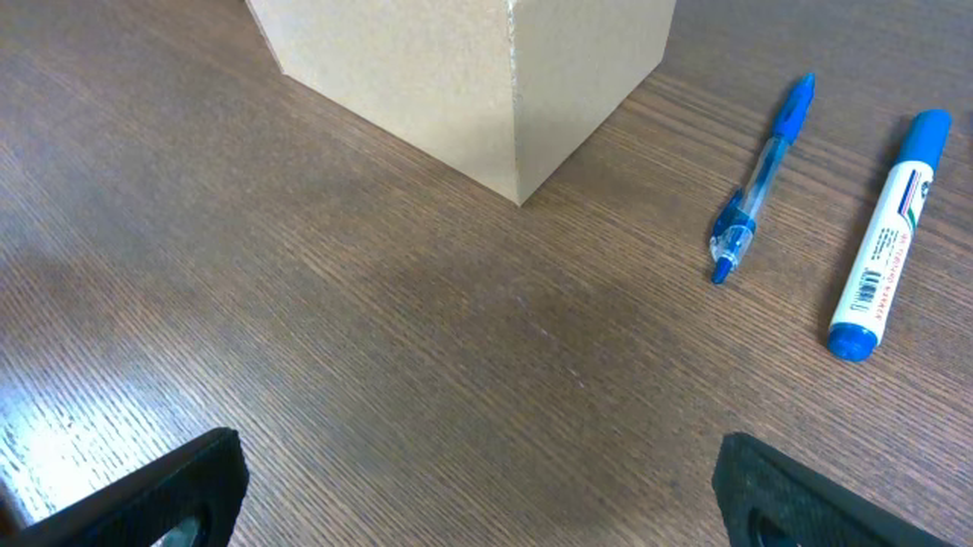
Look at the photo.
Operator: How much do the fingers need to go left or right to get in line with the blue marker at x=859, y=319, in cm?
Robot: Right 13.7cm.
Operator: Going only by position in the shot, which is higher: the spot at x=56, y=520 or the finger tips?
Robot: The finger tips.
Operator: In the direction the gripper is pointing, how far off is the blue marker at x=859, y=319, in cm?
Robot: 8.4cm.
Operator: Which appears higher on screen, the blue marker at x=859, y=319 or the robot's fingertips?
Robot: The blue marker at x=859, y=319.
